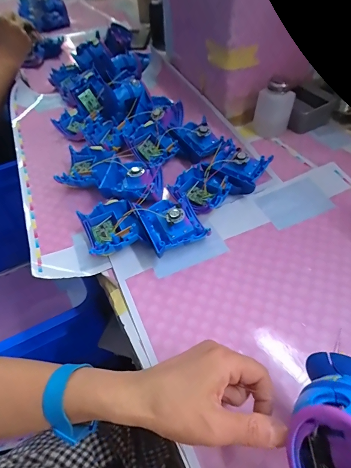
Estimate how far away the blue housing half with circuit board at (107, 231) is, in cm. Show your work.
Endpoints: (88, 247), (142, 227)
Real size: about 8.3 cm
Size in the image = sqrt((142 - 88)^2 + (247 - 227)^2) = 58 px
Focal length: about 300 px
Distance = focal length * real size / size in the image = 300 * 8.3 / 58 = 42.9 cm
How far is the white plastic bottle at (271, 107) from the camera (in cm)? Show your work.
Endpoints: (282, 78), (265, 138)
Real size: about 12.2 cm
Size in the image = sqrt((282 - 265)^2 + (138 - 78)^2) = 62 px
Distance = focal length * real size / size in the image = 300 * 12.2 / 62 = 59.0 cm
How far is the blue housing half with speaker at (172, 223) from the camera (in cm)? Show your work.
Endpoints: (155, 252), (209, 229)
Real size: about 8.4 cm
Size in the image = sqrt((209 - 155)^2 + (252 - 229)^2) = 59 px
Distance = focal length * real size / size in the image = 300 * 8.4 / 59 = 42.7 cm
